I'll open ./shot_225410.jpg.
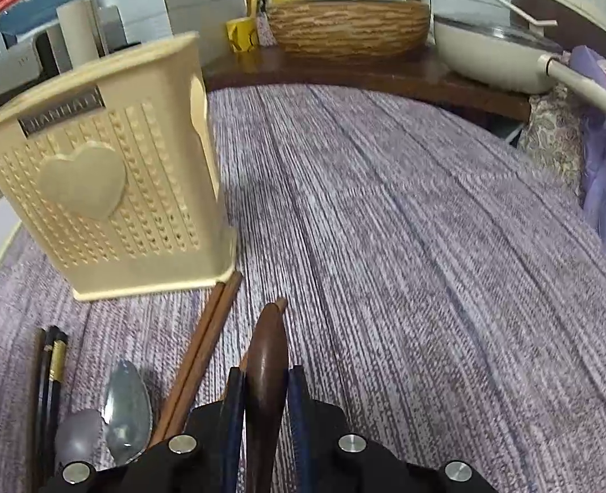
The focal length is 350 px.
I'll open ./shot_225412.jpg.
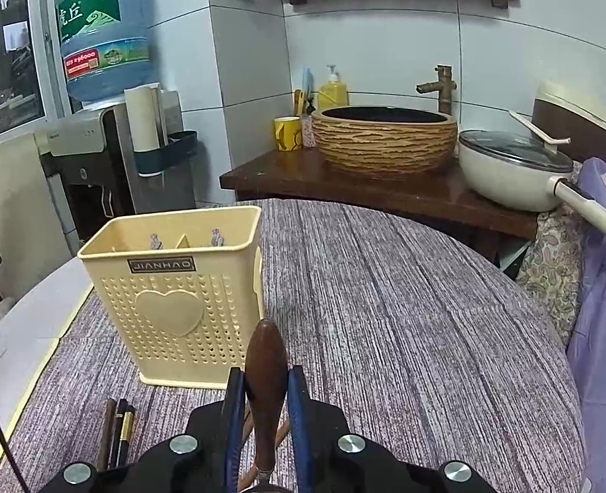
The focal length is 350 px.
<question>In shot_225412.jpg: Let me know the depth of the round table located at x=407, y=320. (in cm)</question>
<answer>approx. 38.0 cm</answer>
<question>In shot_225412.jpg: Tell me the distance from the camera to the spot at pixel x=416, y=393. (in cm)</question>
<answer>approx. 29.2 cm</answer>
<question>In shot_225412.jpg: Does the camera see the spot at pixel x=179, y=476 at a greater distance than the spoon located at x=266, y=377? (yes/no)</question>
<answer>no</answer>
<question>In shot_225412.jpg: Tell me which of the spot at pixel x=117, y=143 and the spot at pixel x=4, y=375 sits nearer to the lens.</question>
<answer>the spot at pixel x=4, y=375</answer>
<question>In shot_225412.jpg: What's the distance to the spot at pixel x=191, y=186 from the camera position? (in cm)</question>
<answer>approx. 104.5 cm</answer>
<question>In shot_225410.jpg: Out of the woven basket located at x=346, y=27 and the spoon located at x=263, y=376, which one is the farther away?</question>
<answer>the woven basket</answer>
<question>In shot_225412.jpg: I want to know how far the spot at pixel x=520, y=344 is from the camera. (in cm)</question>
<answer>approx. 33.2 cm</answer>
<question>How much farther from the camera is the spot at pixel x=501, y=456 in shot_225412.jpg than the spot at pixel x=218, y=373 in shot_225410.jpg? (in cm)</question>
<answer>3.8 cm</answer>
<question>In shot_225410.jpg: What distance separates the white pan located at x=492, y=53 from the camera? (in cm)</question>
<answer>approx. 48.3 cm</answer>
